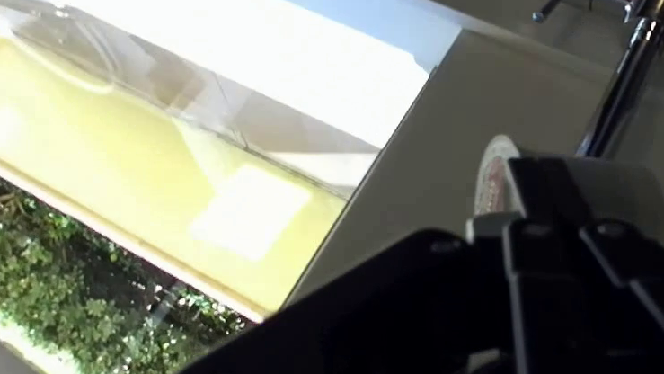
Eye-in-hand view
Input: Give me the depth of the spot at pixel column 423, row 213. (Unit: cm) Roughly is fine.
Output: The spot at pixel column 423, row 213 sits 52 cm from the camera.
Input: Guess how far the spot at pixel column 311, row 358 is from the lens. (Unit: cm) Roughly is fine.
Output: In this image, the depth of the spot at pixel column 311, row 358 is roughly 9 cm.
Input: Say the depth of the spot at pixel column 239, row 9. (Unit: cm) Roughly is fine.
Output: The distance between the lens and the spot at pixel column 239, row 9 is 85 cm.
Input: How far does the camera sit from the spot at pixel column 587, row 26, in cm? Roughly is fine.
Output: From where the picture was taken, the spot at pixel column 587, row 26 is about 58 cm away.
Input: In terms of distance from the camera, by what margin does the spot at pixel column 440, row 162 exceed the spot at pixel column 647, row 311, in cm? Roughly is fine.
Output: The spot at pixel column 440, row 162 is more remote from the camera than the spot at pixel column 647, row 311 by 45 cm.
Input: How far is the spot at pixel column 334, row 254 from me, looking through this camera, in cm? Roughly is fine.
Output: The spot at pixel column 334, row 254 lies at roughly 52 cm from the camera.
